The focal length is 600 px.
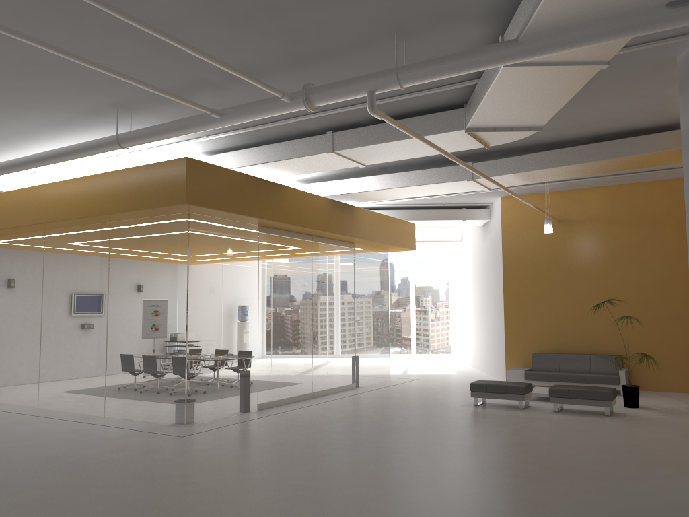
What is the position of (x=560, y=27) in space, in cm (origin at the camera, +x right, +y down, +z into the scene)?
(183, -195, 506)

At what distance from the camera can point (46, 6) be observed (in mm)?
5416

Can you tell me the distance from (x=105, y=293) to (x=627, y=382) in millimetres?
10291

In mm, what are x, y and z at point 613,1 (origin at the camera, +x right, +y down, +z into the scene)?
(2086, -1992, 4618)

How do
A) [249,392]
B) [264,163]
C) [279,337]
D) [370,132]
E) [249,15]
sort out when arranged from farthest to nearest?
1. [279,337]
2. [249,392]
3. [264,163]
4. [370,132]
5. [249,15]

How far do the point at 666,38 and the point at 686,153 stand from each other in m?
1.23

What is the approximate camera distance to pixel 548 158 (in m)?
9.81

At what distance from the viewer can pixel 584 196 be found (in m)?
13.6

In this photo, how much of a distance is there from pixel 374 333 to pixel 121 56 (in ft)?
30.6

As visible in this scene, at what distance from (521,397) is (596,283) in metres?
4.30

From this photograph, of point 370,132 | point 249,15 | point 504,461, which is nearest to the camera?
point 249,15

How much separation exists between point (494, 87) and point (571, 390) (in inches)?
230

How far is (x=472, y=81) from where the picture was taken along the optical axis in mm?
7193

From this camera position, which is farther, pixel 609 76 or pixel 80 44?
pixel 609 76

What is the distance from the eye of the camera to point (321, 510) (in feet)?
17.1

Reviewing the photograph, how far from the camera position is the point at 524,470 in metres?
6.47

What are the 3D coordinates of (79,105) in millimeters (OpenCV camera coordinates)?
(-3548, -2051, 7995)

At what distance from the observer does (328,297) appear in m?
12.6

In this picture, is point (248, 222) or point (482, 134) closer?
point (482, 134)

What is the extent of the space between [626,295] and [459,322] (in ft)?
26.3

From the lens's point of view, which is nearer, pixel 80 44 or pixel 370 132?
pixel 80 44

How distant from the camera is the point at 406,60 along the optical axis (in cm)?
664

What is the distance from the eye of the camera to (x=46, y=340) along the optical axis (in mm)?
10965
